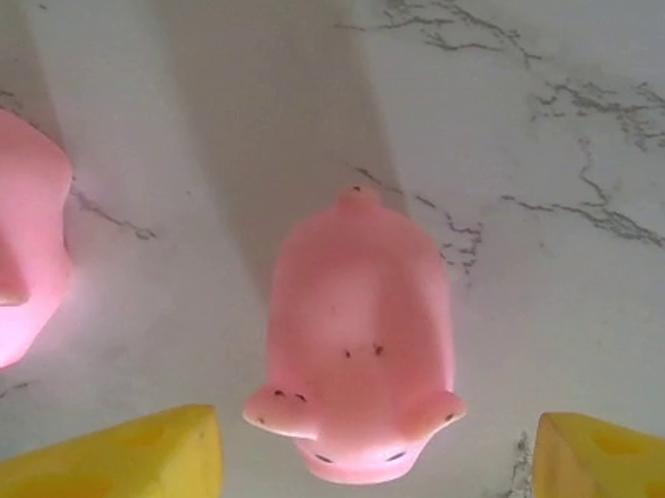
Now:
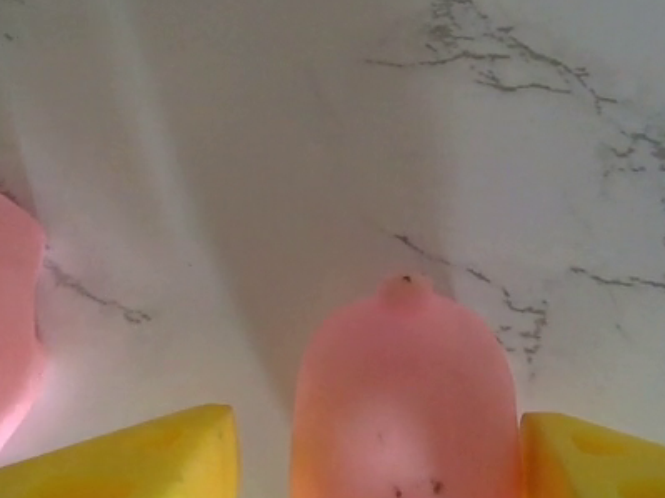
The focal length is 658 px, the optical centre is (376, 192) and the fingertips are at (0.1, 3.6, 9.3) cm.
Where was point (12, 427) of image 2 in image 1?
[46, 317]
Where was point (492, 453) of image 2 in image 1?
[424, 327]
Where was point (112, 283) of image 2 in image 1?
[126, 208]
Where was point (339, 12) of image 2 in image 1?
out of view
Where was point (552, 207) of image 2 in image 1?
[487, 146]
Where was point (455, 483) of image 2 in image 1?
[393, 348]
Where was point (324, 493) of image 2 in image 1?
[288, 357]
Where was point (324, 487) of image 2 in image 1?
[288, 352]
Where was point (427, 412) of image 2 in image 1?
[369, 293]
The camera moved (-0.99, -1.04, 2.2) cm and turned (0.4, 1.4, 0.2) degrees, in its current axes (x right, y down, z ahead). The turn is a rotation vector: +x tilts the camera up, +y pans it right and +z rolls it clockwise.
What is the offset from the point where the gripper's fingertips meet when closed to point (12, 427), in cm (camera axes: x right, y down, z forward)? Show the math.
Same point in image 1: (46, 317)
Lens distortion: small
Corrected for the turn = (46, 317) rotated by (-0.4, -1.4, -0.2) degrees = (26, 325)
Disparity in y = 325 - 427 = -102 px
Pixels from centre = 325 - 192 = 133 px
Depth = (focal length * move down - pixels from centre * move ahead) / disparity = (658 * (-1.04) - 133 * 2.2) / (-102) = (-684.32 - 292.6) / (-102) = -976.92 / (-102) = 9.6 cm
Right of the camera = (x - centre x) * depth / focal length = (12 - 376) * 9.6 / 658 = -5.3 cm
Down from the camera = (y - centre y) * depth / focal length = (427 - 192) * 9.6 / 658 = 3.4 cm
From the fingertips = (right, down, depth) - fingertips = (-5.3, 3.4, 9.6) - (0.1, 3.6, 9.3) = (-5.4, -0.2, 0.3) cm
If I closed now, would that point be between the fingertips? no
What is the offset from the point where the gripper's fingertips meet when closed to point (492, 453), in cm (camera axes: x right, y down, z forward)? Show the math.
Same point in image 1: (424, 327)
Lens distortion: small
Corrected for the turn = (424, 327) rotated by (-0.4, -1.4, -0.2) degrees = (408, 331)
Disparity in y = 331 - 453 = -122 px
Pixels from centre = 331 - 192 = 139 px
Depth = (focal length * move down - pixels from centre * move ahead) / disparity = (658 * (-1.04) - 139 * 2.2) / (-122) = (-684.32 - 305.8) / (-122) = -990.12 / (-122) = 8.1 cm
Right of the camera = (x - centre x) * depth / focal length = (492 - 376) * 8.1 / 658 = 1.4 cm
Down from the camera = (y - centre y) * depth / focal length = (453 - 192) * 8.1 / 658 = 3.2 cm
From the fingertips = (right, down, depth) - fingertips = (1.4, 3.2, 8.1) - (0.1, 3.6, 9.3) = (1.3, -0.4, -1.2) cm
If I closed now, would that point be between the fingertips? yes
